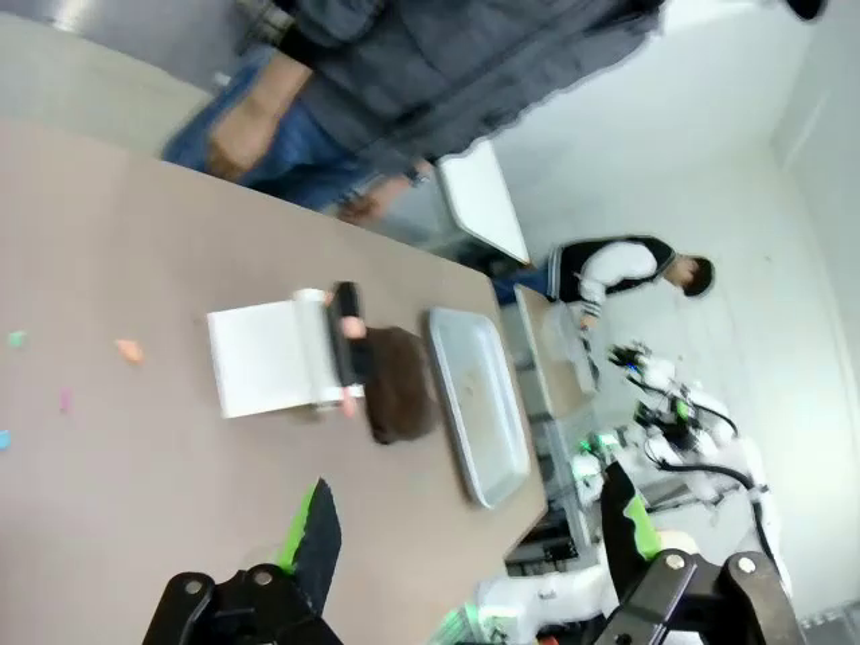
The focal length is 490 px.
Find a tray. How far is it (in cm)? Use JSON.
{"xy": [479, 397], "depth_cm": 94.4}
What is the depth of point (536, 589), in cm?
92.1
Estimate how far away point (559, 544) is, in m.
2.007
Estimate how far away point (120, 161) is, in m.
0.380
